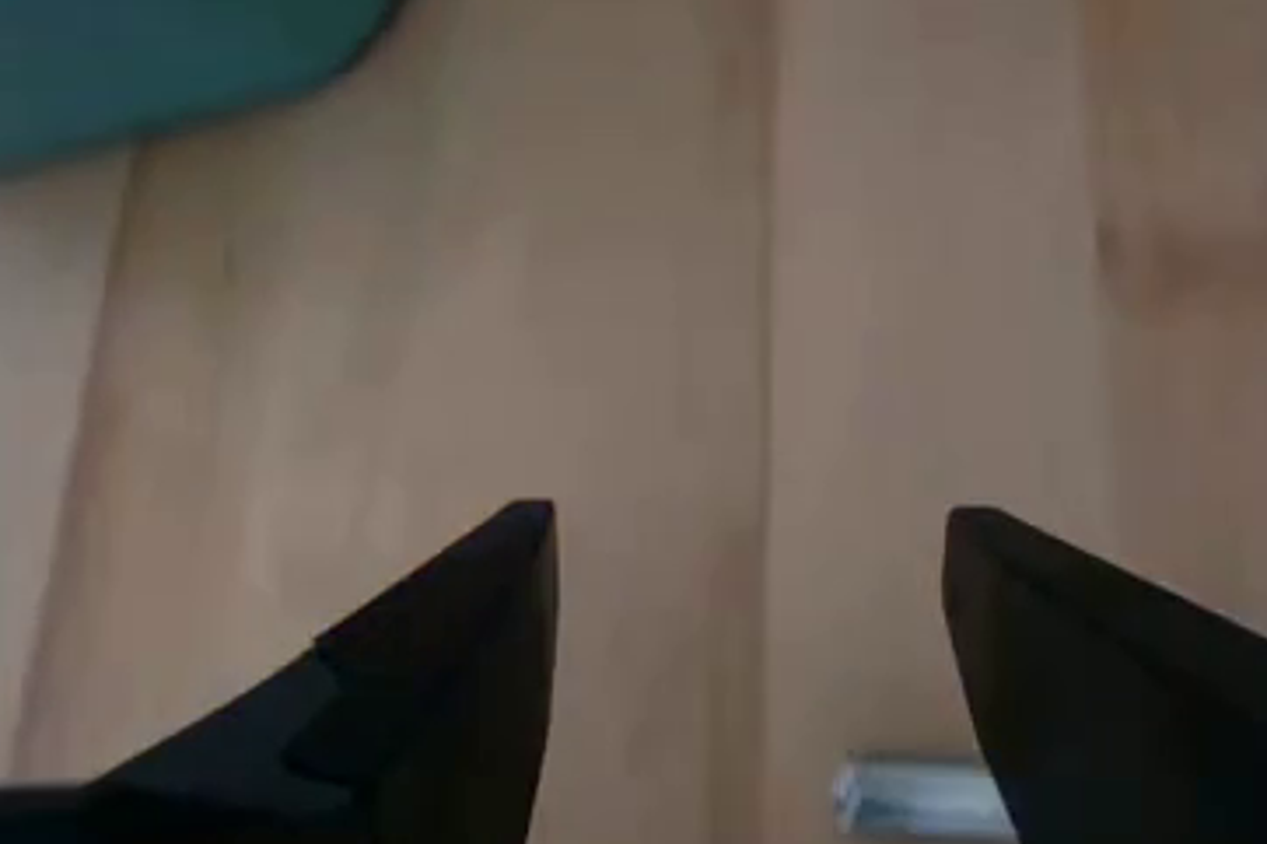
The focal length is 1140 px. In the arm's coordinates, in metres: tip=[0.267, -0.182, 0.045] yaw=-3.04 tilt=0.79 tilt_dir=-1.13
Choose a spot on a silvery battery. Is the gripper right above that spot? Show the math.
Silvery battery: pixel (922, 800)
Going straight down, the gripper lands at: (843, 632)
Offset right in the picture ~ 0.009 m
Offset up in the picture ~ -0.021 m
Picture right, in the arm's axes = (cos(yaw), sin(yaw)) = (cos(-3.04), sin(-3.04)) = (-0.995, -0.101)
Picture up, in the arm's axes = (-sin(yaw), cos(yaw)) = (0.101, -0.995)
Move = offset right * picture right + offset up * picture up = 0.009 * (-0.995, -0.101) + (-0.021) * (0.101, -0.995) = (-0.011, 0.020) m
New position = tip + move = (0.267, -0.182) + (-0.011, 0.020) = (0.256, -0.162) m
Distance to move = sqrt((-0.011)**2 + 0.020**2) = 0.023 m
Lined up (within 0.02 m)? 0.023 >= 0.02, so no
